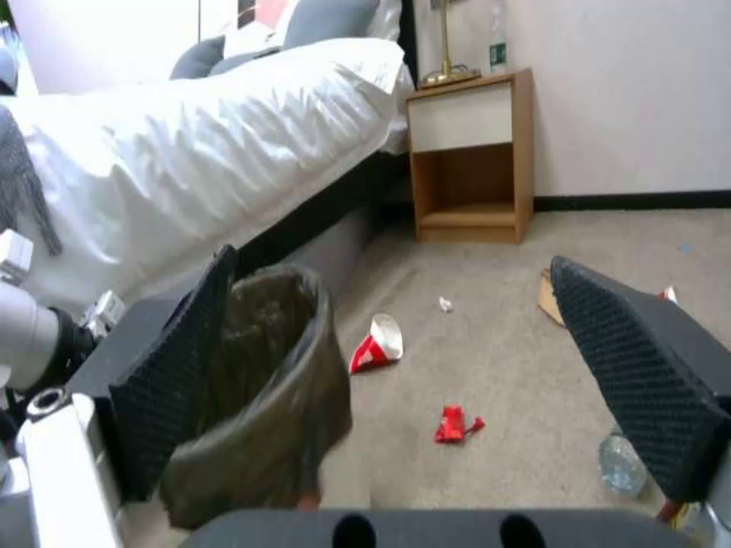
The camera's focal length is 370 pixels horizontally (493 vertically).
Estimate depth: the surface at x=551, y=327. Report lengths in centimetres. Format: JSON -> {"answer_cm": 86.0}
How far away from the viewer does the surface at x=92, y=68 sit? Report lengths in centimetres. Format: JSON -> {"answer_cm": 276.7}
Please identify which of the surface at x=505, y=301 and the surface at x=77, y=284 is nearest the camera. Format: JSON -> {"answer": "surface at x=77, y=284"}
Depth of the surface at x=688, y=36 from the viewer? Report lengths in centimetres. Format: JSON -> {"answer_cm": 109.9}
Let me know the depth of the surface at x=493, y=434. Report lengths in centimetres. Format: JSON -> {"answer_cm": 64.4}
Estimate the distance from the camera to the surface at x=387, y=425. Report lengths in centimetres. Format: JSON -> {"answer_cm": 71.1}
